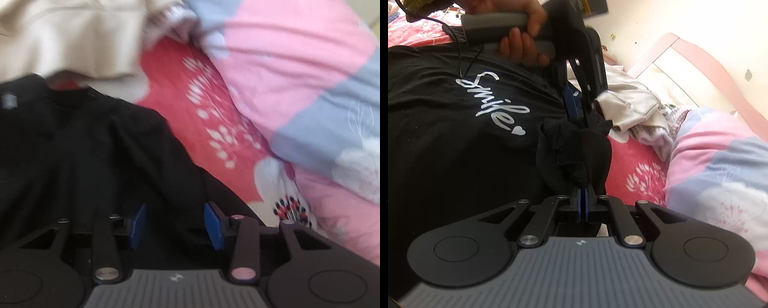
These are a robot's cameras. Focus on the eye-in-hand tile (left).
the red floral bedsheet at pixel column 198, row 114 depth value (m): 0.291
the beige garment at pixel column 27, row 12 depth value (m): 0.171
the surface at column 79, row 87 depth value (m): 0.204
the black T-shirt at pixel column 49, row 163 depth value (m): 0.149
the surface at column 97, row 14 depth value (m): 0.206
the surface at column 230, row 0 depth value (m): 0.259
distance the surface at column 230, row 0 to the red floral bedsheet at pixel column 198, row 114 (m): 0.168
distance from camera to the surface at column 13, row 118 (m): 0.142
